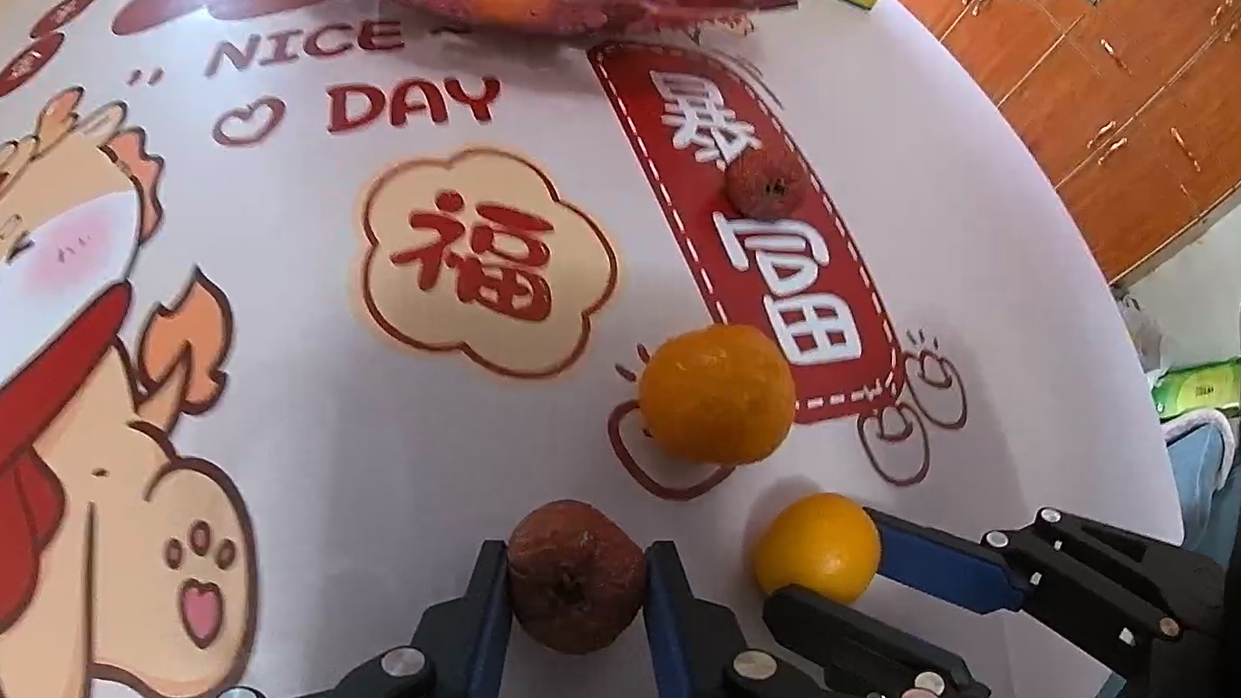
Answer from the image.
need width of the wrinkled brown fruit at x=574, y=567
3.1 cm.

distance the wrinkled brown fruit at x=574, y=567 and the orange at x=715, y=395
5.3 cm.

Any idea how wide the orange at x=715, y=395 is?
4.0 cm.

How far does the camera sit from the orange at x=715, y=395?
12.8 cm.

